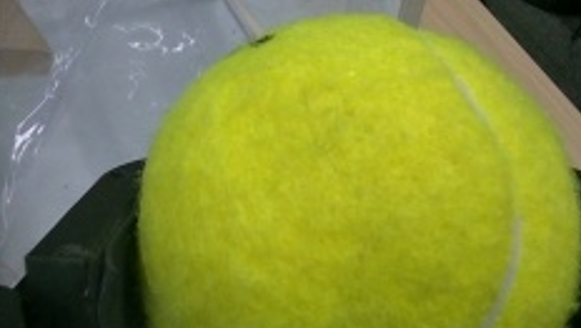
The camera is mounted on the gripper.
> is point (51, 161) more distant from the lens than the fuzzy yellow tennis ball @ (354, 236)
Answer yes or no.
yes
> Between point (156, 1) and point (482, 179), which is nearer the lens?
point (482, 179)
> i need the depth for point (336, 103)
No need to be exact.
7 cm
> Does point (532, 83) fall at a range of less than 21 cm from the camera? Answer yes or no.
no
